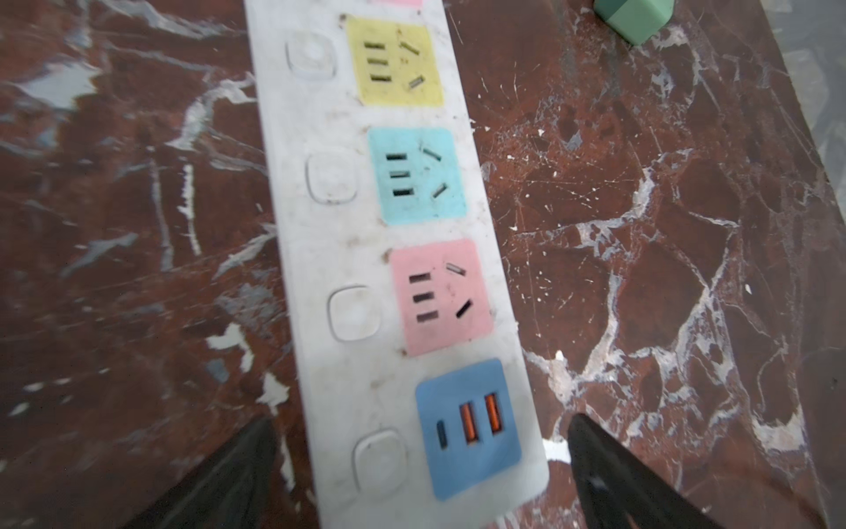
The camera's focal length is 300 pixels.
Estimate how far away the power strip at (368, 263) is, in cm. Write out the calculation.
Actual size ~ 7.6 cm
Edge pixels: (283, 276), (497, 244)
Apparent size = sqrt((497 - 283)**2 + (276 - 244)**2) = 216 px
Distance from the camera = focal length * actual size / apparent size = 300 * 7.6 / 216 = 10.6 cm
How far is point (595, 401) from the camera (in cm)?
15.7
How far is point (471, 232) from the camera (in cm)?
11.3
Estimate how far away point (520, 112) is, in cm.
17.3
